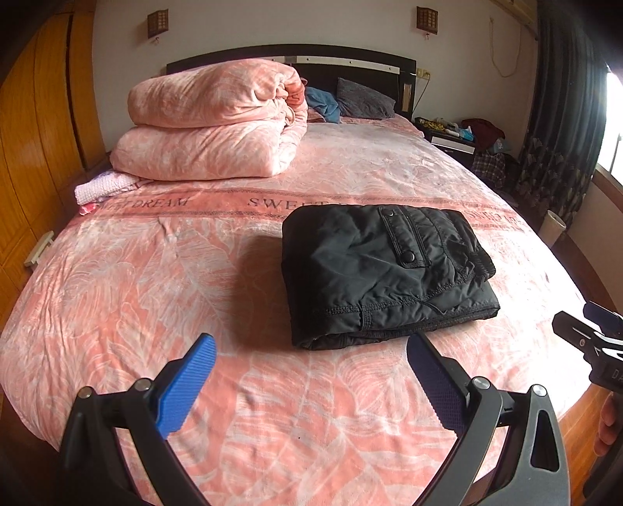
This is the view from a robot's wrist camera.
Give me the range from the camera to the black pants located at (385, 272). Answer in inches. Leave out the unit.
11.9

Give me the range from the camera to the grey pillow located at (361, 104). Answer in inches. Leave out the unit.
51.1

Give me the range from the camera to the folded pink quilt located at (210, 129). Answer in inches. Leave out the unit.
22.4

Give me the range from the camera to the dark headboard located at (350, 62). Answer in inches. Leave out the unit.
50.2

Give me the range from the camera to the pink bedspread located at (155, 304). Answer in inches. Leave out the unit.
12.9

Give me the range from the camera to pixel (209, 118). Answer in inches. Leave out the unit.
21.2

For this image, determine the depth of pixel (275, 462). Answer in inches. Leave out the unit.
7.6

